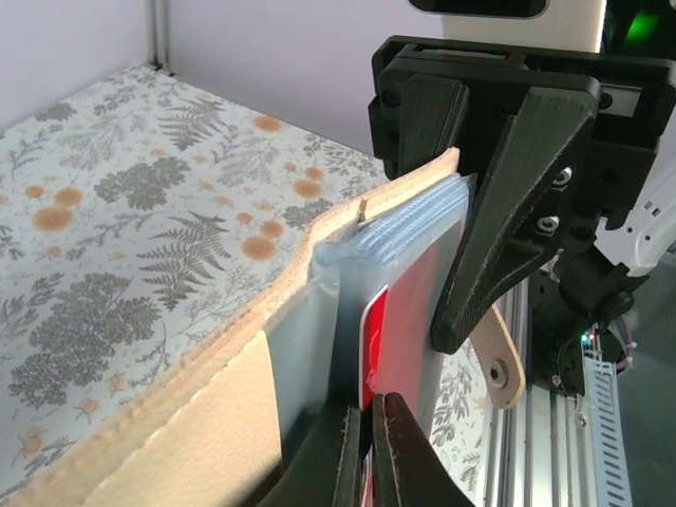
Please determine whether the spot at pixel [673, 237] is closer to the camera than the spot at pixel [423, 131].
no

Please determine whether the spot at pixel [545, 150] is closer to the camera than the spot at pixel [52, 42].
yes

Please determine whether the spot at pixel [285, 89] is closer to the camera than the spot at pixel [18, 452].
no

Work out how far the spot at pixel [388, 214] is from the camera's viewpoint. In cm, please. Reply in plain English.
The spot at pixel [388, 214] sits about 9.8 centimetres away.

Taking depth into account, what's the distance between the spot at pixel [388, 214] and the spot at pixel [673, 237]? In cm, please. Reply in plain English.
approx 48.3 centimetres

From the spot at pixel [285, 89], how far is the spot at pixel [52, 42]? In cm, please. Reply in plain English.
About 35.6 centimetres.

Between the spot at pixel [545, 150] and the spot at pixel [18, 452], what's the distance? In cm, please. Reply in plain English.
Roughly 44.7 centimetres in a straight line.

